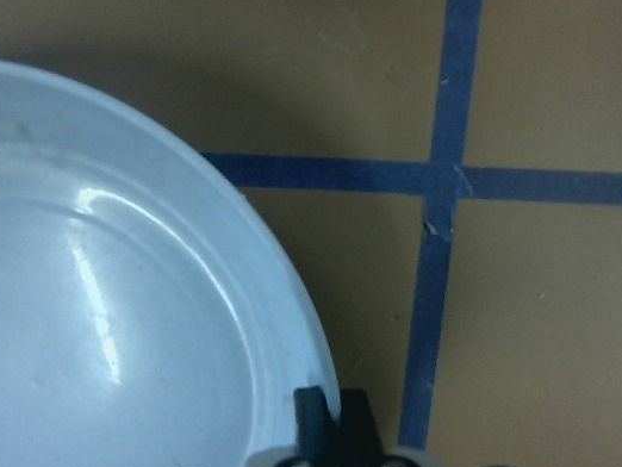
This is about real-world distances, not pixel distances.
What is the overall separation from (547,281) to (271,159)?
0.313 feet

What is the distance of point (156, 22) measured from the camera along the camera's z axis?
156mm

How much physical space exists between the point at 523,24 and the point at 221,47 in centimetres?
8.6

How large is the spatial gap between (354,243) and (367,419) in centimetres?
5.6

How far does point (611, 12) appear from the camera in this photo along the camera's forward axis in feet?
0.514

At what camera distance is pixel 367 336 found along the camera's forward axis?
0.183 meters

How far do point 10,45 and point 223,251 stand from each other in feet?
0.300

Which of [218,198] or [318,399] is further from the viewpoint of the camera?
[218,198]

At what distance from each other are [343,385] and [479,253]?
0.063 metres

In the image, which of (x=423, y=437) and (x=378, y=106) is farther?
(x=423, y=437)

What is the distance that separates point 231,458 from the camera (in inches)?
8.43

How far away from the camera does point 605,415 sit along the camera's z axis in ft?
0.629

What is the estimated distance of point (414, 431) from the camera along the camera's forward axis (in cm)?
19.3

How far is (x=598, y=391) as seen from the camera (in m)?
0.189

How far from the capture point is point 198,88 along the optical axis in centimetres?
16.1

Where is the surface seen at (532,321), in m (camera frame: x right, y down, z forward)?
(0.071, 0.028, 0.182)

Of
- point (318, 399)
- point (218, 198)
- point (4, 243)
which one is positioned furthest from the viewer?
point (4, 243)

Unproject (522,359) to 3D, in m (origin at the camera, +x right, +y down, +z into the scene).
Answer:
(0.069, 0.041, 0.186)

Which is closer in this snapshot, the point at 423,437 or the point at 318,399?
the point at 318,399

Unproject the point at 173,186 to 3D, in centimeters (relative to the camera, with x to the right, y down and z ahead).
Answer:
(-4.7, -1.6, 18.8)

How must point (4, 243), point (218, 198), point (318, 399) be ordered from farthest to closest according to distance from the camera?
point (4, 243), point (218, 198), point (318, 399)

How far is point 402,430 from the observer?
0.193m

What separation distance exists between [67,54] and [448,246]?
0.420ft
